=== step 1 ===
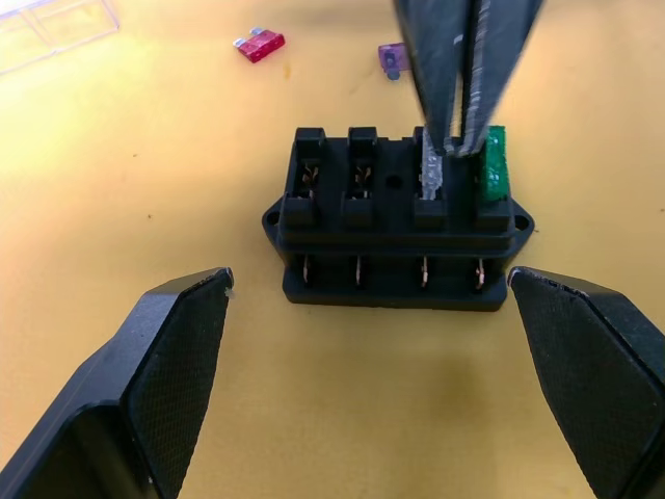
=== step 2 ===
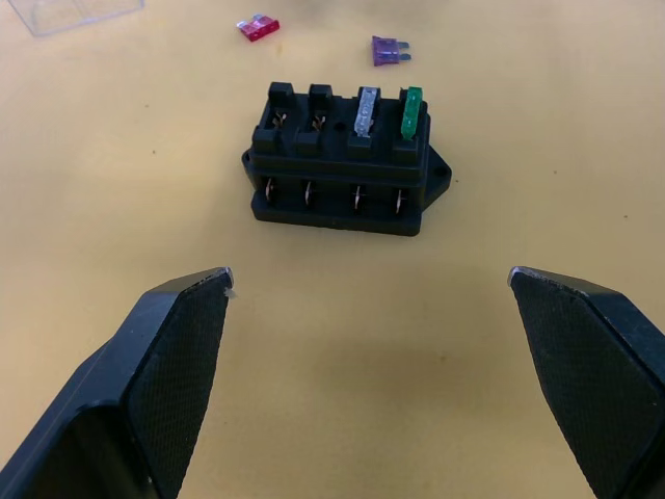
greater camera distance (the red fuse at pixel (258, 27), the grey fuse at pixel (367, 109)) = The red fuse
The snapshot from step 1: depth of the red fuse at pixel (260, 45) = 0.181 m
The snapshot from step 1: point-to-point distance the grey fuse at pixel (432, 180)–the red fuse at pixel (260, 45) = 0.121 m
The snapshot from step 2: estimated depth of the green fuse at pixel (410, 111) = 0.131 m
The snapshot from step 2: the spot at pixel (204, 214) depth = 0.160 m
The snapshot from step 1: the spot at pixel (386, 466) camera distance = 0.098 m
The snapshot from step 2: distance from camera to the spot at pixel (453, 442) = 0.106 m
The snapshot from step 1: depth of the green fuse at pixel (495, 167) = 0.099 m
